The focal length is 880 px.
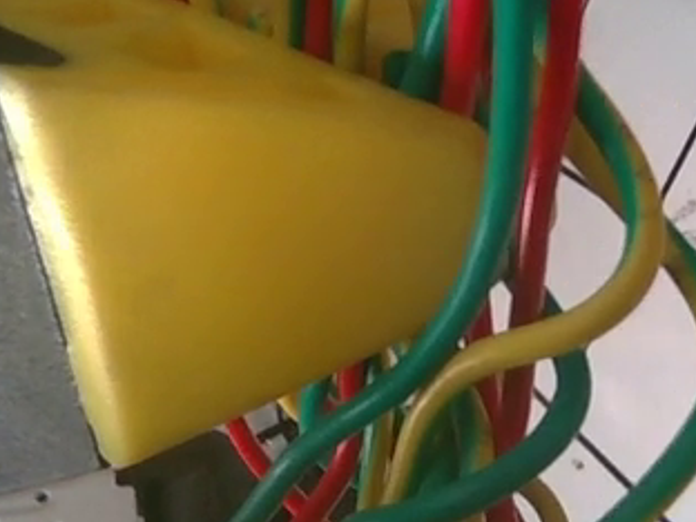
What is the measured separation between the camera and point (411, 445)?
8.0 centimetres

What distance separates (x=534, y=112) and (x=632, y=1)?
1.238ft

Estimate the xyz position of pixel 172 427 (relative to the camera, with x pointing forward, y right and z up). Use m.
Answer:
(0.072, -0.014, -0.013)

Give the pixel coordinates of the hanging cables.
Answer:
(505, 384)

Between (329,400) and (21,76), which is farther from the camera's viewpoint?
(329,400)

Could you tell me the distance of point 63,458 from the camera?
80 millimetres

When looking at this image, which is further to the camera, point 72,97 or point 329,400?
point 329,400

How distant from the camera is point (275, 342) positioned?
0.233ft

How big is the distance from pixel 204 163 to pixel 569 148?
3.4 cm

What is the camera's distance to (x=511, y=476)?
0.246ft

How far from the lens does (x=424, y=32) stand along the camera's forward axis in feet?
0.234

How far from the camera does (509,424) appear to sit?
8.1 cm

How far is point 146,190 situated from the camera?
65mm

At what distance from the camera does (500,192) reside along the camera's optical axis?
70 millimetres

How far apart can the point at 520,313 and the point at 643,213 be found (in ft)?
0.045

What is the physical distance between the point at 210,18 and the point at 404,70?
17 mm

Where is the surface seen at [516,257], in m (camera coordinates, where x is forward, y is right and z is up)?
(0.076, 0.015, 0.000)
